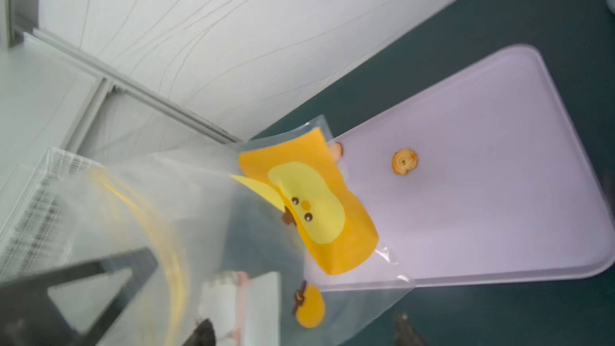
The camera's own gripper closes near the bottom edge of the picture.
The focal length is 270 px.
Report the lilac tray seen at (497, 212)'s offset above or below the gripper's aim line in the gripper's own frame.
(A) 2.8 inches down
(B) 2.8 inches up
(A)

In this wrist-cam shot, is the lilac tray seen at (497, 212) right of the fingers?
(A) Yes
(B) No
(A)

